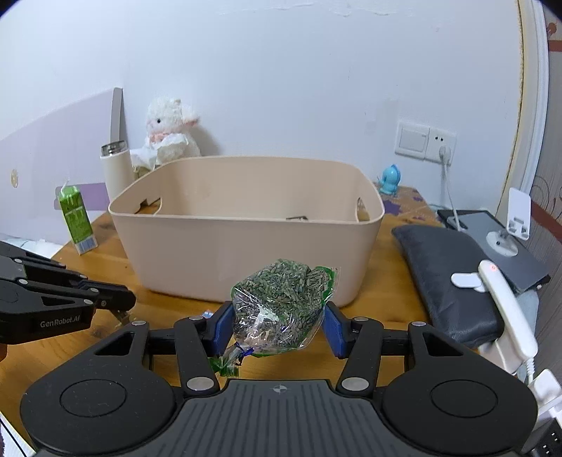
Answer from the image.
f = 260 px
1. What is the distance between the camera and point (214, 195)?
About 0.42 metres
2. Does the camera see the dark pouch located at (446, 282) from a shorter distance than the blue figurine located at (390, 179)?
Yes
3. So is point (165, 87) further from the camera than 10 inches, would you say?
Yes
